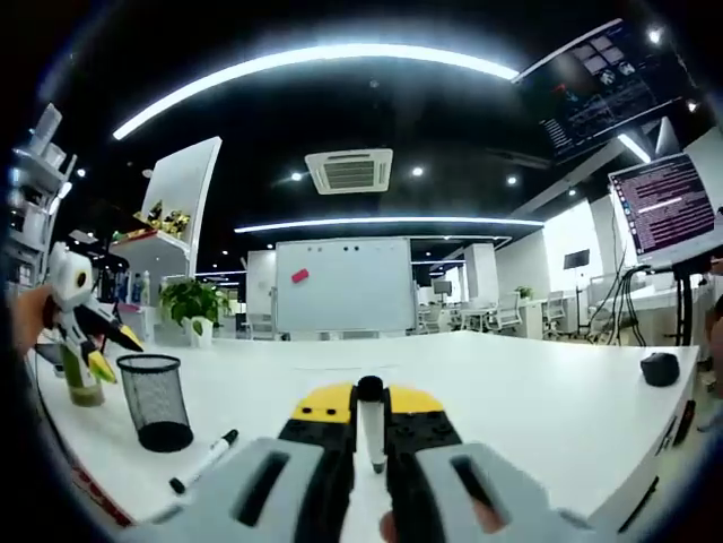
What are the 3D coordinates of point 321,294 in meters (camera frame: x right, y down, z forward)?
(-0.332, 0.148, 1.464)

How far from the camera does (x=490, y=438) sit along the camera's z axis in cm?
18.4

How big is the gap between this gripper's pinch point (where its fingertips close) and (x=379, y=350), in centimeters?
77.3

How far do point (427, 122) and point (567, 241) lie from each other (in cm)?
417.4

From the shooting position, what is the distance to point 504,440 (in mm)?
171

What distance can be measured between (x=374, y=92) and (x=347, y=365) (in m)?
2.507

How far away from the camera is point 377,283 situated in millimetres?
1491

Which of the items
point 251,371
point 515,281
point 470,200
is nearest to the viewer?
point 251,371

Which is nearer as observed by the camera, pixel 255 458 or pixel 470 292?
pixel 255 458

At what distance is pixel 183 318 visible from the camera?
775 millimetres

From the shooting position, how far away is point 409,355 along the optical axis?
711 mm

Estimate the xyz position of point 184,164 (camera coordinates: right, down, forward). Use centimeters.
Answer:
(-135.9, -76.2, 116.5)

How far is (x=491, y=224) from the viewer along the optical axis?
5.369 metres

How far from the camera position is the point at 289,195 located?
3.618 metres

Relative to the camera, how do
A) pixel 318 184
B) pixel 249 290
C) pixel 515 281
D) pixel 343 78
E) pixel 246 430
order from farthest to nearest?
pixel 515 281
pixel 249 290
pixel 318 184
pixel 343 78
pixel 246 430

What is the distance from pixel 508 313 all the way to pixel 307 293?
10.950 feet

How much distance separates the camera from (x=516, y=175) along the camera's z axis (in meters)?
3.350

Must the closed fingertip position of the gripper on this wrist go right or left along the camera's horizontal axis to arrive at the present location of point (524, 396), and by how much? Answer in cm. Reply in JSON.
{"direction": "right", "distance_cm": 20.9}

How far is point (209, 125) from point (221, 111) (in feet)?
0.923

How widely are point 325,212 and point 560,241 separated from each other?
17.163ft

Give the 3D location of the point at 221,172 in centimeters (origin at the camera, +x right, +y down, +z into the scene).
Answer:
(-224.2, -144.9, 275.2)

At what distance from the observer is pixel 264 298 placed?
16.249 ft

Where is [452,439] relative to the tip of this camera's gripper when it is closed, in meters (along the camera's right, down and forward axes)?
(0.013, -0.002, -0.069)

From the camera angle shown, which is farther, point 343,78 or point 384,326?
point 343,78

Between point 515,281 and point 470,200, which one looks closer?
point 470,200

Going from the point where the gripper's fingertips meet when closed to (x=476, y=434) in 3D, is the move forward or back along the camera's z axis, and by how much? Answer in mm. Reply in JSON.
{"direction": "forward", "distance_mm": 72}

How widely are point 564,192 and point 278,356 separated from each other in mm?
5616
